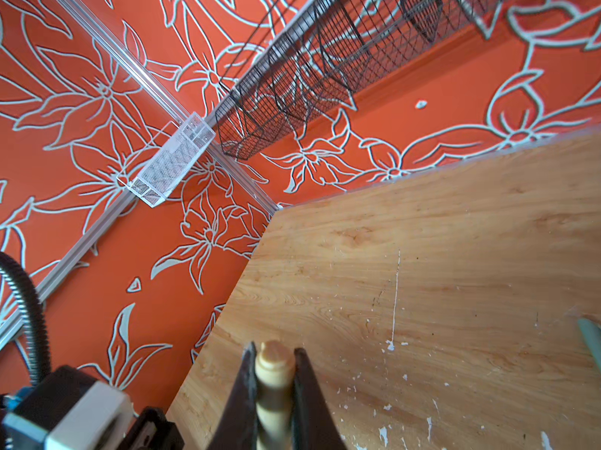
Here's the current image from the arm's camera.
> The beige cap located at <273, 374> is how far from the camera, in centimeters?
7.7cm
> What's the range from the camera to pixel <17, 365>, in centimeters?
51.0cm
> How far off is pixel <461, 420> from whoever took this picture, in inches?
12.4in
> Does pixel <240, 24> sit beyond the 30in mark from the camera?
no
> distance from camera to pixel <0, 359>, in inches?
19.4in
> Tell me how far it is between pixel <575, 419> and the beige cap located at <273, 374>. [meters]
0.351m
